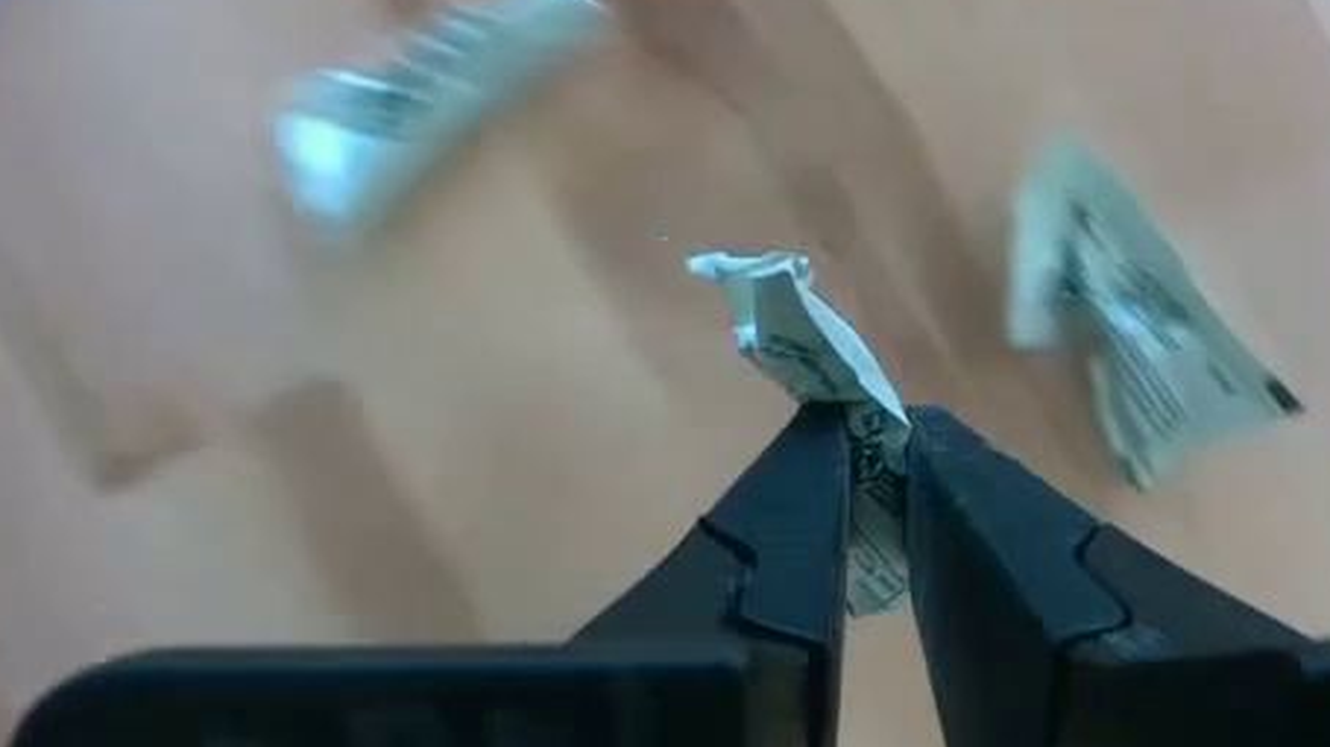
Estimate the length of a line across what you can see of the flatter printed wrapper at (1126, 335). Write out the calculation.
Physical span: about 5.1 cm
Endpoints: (1018, 200), (1211, 440)
Span in the image = sqrt((1211 - 1018)^2 + (440 - 200)^2) = 308 px
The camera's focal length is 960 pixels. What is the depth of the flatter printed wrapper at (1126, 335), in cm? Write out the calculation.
Depth = focal length * physical span / span in the image = 960 * 5.1 / 308 = 15.9 cm
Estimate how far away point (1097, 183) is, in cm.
16.1
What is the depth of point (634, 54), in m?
0.16
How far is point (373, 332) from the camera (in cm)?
15.9
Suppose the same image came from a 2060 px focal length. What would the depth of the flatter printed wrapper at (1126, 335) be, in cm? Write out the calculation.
Depth = focal length * physical span / span in the image = 2060 * 5.1 / 308 = 34.1 cm
